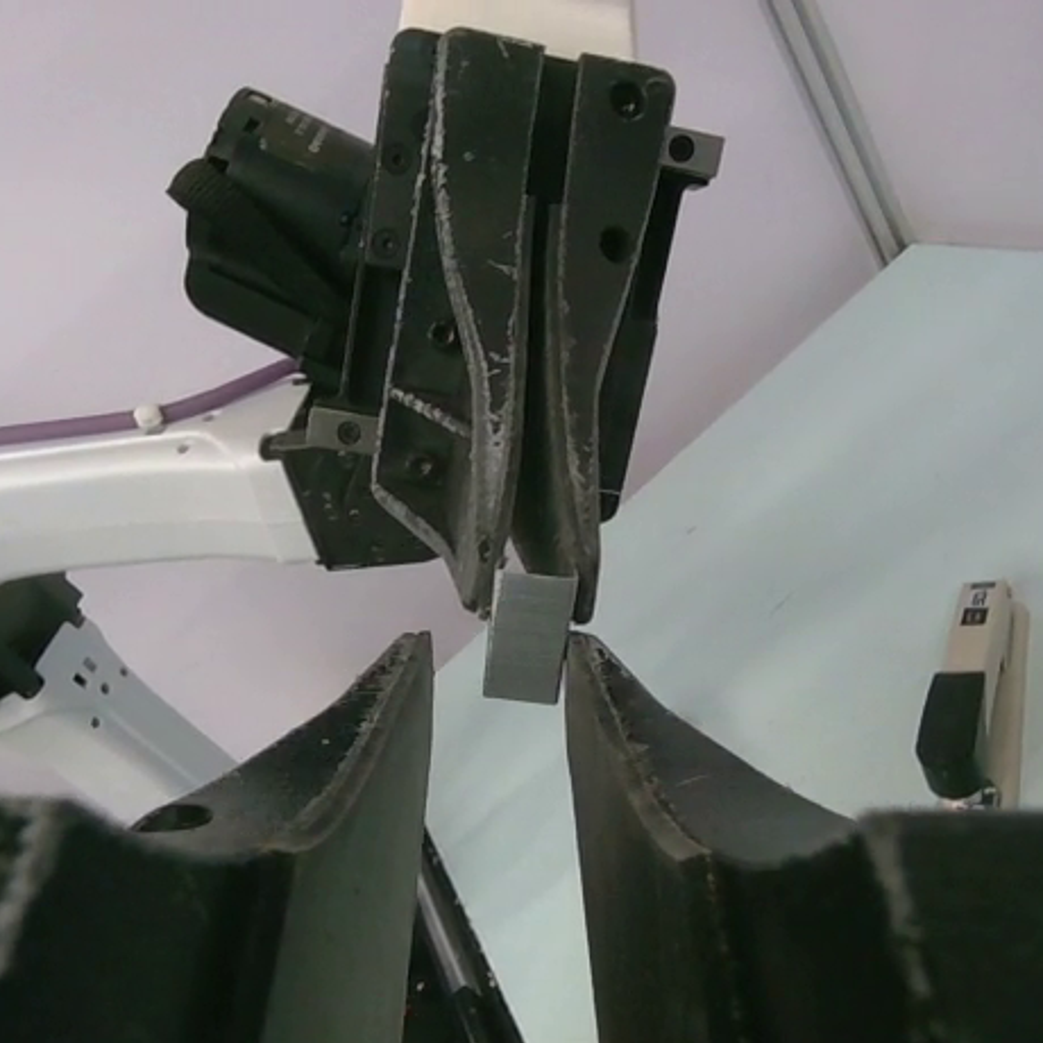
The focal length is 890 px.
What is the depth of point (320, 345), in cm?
28.8
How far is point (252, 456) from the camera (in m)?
0.314
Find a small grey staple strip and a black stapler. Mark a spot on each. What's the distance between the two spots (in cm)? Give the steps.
Small grey staple strip: at (524, 645), depth ~ 14.4 cm
Black stapler: at (967, 694), depth ~ 44.8 cm
Gap in the image plane ~ 23.9 cm
Depth gap = 44.8 - 14.4 = 30.4 cm
Straight-line distance = sqrt(gap in the image plane**2 + depth gap**2) = sqrt(23.9**2 + 30.4**2) = 38.7 cm
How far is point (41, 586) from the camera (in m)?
0.426
